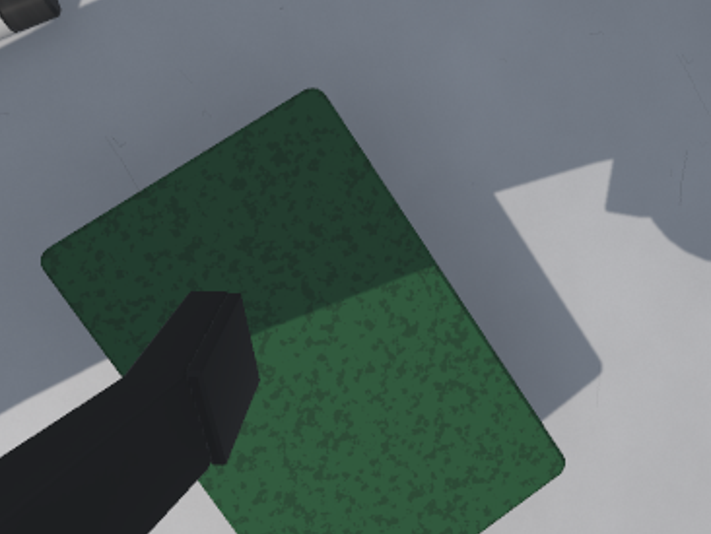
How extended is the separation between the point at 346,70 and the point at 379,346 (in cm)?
7.9

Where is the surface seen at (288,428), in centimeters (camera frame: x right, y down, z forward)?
(-1.5, 3.7, 18.1)

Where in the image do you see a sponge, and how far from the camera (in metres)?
(340,356), 0.180 metres

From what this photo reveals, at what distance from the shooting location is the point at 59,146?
0.210m

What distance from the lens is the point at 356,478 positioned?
182 millimetres

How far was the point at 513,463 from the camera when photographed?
0.183 metres

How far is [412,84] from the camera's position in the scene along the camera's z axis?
0.209 m

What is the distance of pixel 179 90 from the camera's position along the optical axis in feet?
0.685

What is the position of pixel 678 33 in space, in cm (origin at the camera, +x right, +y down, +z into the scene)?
(9.6, -6.9, 20.9)

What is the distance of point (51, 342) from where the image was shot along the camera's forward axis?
21.4cm

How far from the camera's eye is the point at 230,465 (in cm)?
18.2

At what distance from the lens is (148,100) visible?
0.209 metres
